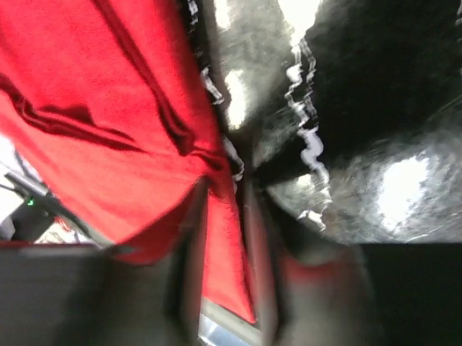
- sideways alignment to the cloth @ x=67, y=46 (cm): left 6
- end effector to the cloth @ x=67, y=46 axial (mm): 29
